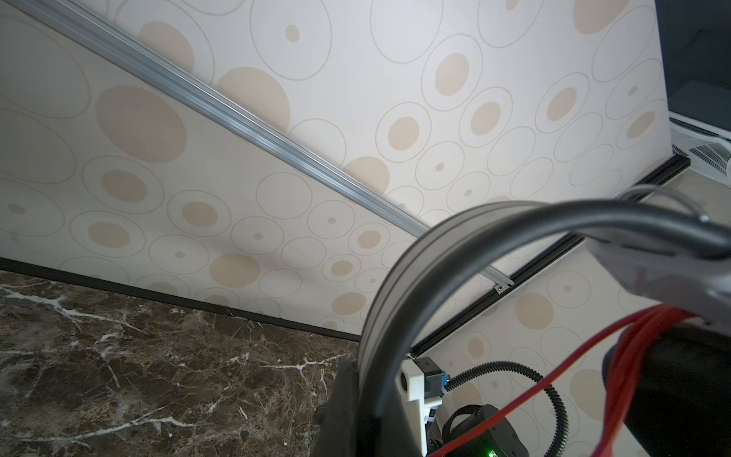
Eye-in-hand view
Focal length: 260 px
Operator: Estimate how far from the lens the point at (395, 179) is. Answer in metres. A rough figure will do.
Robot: 0.52 m.
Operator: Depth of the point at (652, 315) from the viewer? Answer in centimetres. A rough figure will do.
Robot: 12 cm.
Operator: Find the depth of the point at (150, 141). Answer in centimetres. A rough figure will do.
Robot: 39 cm.
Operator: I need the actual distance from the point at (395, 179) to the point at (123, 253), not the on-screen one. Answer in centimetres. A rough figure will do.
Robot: 55 cm.
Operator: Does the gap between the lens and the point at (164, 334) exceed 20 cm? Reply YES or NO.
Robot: YES.
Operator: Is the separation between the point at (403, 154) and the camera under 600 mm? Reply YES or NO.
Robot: YES.
